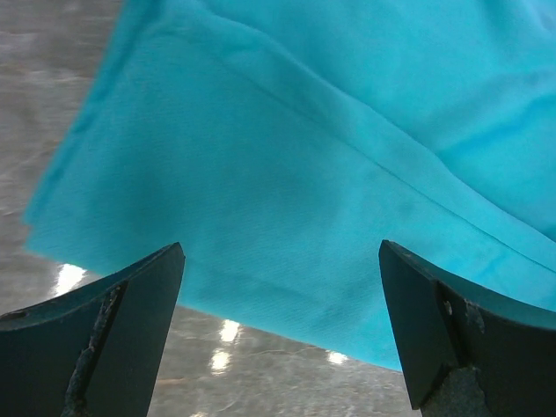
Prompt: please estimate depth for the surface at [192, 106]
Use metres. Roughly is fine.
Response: Roughly 0.15 metres.

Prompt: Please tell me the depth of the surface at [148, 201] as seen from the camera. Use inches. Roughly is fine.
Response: Roughly 6 inches.

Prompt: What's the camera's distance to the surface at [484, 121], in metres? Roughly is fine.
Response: Roughly 0.20 metres.

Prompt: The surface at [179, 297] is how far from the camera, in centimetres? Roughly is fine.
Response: Roughly 17 centimetres.

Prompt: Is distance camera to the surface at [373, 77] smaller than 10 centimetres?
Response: No.

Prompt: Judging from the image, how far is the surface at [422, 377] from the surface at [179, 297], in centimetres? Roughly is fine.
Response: Roughly 11 centimetres.

